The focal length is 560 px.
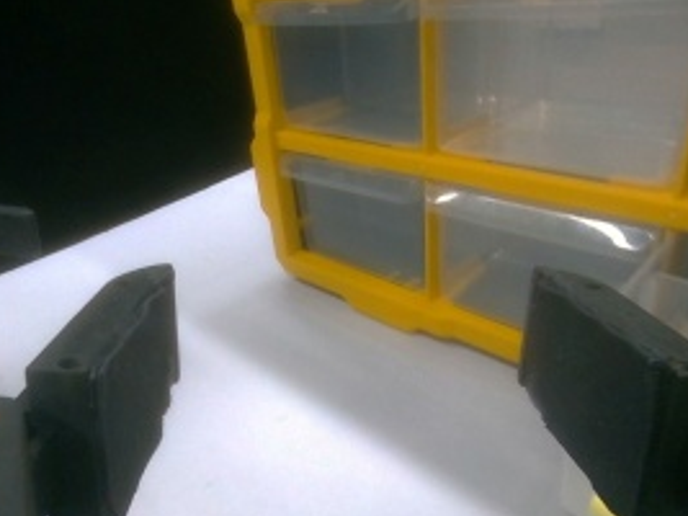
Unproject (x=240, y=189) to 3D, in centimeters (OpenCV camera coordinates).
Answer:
(-11.4, -7.5, 61.1)

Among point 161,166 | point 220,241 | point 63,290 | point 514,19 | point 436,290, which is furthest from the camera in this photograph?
point 161,166

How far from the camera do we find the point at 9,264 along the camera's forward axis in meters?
0.501

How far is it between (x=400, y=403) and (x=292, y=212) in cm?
16.8

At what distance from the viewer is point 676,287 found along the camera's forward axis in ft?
0.735

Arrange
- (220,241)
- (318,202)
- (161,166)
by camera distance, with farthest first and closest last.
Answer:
(161,166)
(220,241)
(318,202)

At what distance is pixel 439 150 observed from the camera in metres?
0.309

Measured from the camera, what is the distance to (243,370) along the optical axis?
35.1 cm

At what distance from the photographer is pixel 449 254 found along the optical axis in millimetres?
337

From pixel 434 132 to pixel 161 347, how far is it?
0.809ft

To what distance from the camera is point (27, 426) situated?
0.204ft

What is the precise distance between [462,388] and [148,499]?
178mm

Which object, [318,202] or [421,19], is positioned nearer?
[421,19]

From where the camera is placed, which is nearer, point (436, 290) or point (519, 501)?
point (519, 501)

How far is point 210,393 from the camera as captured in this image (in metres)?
0.334

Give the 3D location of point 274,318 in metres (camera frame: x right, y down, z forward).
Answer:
(-0.050, 0.043, 0.396)

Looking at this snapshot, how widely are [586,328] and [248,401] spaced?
0.881ft

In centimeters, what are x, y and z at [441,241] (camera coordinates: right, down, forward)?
(5.7, -1.0, 33.6)

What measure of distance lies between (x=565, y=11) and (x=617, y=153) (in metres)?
0.064

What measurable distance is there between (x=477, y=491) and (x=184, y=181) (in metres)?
0.474

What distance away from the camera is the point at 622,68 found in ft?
0.778

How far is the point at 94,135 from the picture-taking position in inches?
21.10

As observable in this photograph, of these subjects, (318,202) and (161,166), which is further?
(161,166)
